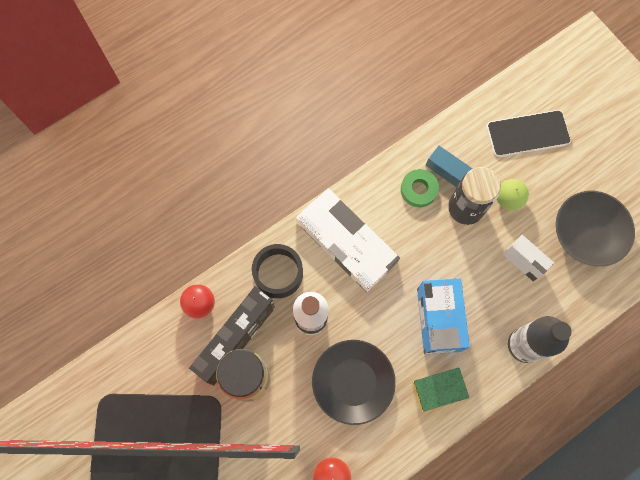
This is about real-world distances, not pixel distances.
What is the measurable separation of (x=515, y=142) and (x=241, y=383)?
0.712 metres

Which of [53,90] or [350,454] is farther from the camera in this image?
[53,90]

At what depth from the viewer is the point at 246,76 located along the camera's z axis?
7.000 ft

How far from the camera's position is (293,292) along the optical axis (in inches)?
50.41

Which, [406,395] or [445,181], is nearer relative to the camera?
[406,395]

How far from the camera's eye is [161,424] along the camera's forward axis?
47.81 inches

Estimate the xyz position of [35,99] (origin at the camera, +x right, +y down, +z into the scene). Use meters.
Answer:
(-0.800, -0.395, 1.939)

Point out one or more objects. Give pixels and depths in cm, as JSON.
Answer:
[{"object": "box", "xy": [233, 334], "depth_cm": 117.9}]

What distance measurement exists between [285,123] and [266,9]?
39.9cm

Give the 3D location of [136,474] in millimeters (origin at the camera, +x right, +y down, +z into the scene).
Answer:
(-317, 406, 1192)

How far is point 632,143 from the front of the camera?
1.370 meters

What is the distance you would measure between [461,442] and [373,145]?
0.886 meters

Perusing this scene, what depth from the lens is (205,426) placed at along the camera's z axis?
121.4cm

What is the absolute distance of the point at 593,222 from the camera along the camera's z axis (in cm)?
132.3

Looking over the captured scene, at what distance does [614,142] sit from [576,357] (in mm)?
763

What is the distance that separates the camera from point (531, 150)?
1.357 metres

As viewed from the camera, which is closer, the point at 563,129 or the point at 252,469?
the point at 252,469

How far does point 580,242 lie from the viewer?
4.304 feet
